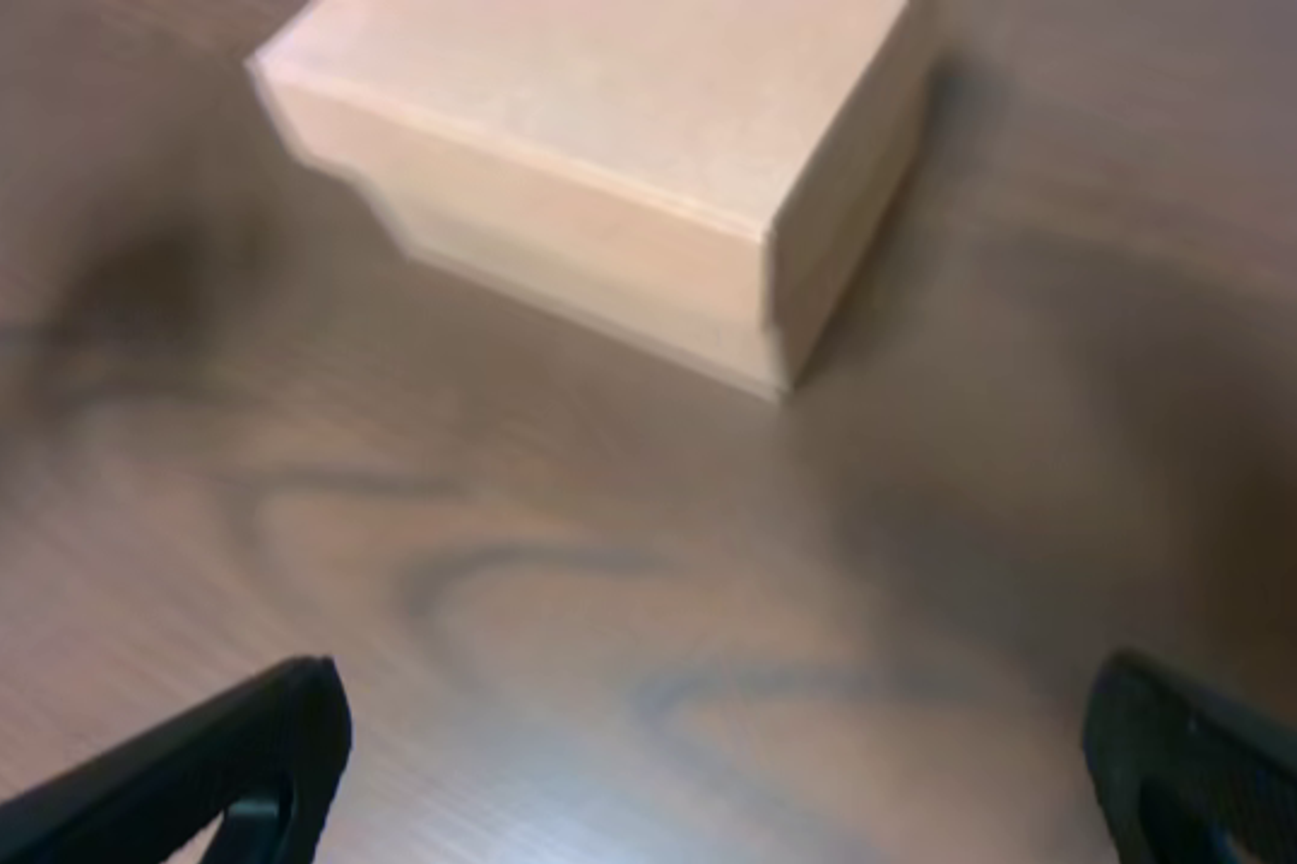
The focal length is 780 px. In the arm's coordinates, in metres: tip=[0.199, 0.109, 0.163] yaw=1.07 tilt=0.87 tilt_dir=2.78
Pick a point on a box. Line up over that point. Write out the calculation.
Box: at (629, 155)
Going straight down, the gripper lands at: (796, 764)
Error right in the image ≈ -0.035 m
Error up in the image ≈ 0.155 m
Image right, in the arm's axes = (cos(yaw), sin(yaw)) = (cos(1.07), sin(1.07)) = (0.480, 0.877)
Image up, in the arm's axes = (-sin(yaw), cos(yaw)) = (-0.877, 0.480)
Move = error right * image right + error up * image up = -0.035 * (0.480, 0.877) + 0.155 * (-0.877, 0.480) = (-0.153, 0.044) m
Goal = tip + move = (0.199, 0.109) + (-0.153, 0.044) = (0.046, 0.153) m
Length of the move = sqrt((-0.153)^2 + 0.044^2) = 0.159 m
Lined up before moving (within 0.02 m)? 0.159 >= 0.02, so no
